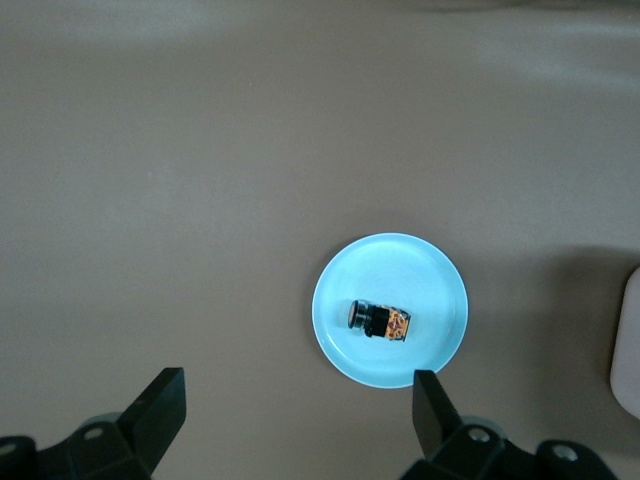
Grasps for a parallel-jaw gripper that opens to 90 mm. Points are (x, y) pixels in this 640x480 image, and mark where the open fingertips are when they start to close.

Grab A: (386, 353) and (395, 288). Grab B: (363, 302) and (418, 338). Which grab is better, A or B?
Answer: A

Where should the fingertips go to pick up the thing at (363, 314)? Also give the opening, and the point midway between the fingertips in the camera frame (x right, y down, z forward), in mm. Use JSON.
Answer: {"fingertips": [[371, 340], [382, 296]], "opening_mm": 56, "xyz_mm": [65, 90, 471]}

